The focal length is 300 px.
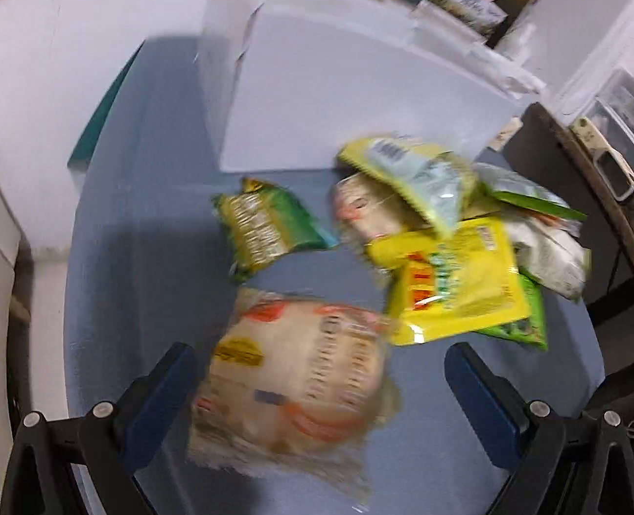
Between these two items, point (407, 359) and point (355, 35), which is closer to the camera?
point (355, 35)

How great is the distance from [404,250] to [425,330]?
53mm

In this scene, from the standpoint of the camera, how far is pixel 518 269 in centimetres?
23.6

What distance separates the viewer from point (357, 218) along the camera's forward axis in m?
0.201

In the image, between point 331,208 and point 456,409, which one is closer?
point 456,409

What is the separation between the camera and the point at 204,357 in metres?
0.136

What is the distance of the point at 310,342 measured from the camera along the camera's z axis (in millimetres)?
121

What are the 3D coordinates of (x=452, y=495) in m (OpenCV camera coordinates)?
(0.086, 0.153, 0.133)

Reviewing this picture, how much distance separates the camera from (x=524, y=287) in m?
0.228

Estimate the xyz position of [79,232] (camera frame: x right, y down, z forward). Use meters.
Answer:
(-0.144, -0.015, 0.140)

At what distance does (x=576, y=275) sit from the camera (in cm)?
20.4

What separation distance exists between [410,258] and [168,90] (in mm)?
260

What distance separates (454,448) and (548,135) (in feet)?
3.090

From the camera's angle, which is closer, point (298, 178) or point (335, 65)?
point (335, 65)

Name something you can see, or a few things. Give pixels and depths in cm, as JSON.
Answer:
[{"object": "beige crinkled snack bag", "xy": [294, 383], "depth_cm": 10.8}]

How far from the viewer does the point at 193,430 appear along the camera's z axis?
0.362ft

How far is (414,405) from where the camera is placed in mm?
160

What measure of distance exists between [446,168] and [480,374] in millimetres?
143
